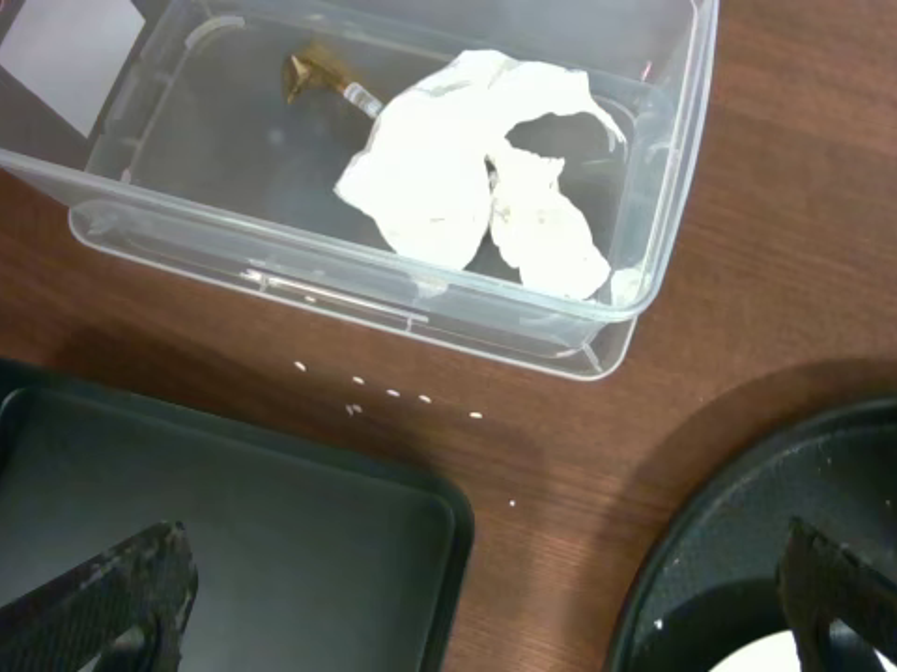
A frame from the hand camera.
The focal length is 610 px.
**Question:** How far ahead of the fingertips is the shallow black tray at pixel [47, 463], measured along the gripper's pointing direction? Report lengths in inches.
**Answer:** Close to 7.2 inches.

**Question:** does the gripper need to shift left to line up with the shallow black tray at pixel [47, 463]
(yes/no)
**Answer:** yes

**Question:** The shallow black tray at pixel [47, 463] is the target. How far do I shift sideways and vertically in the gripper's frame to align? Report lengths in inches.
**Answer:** The gripper should go 9.2 inches to the left and 5.0 inches down.

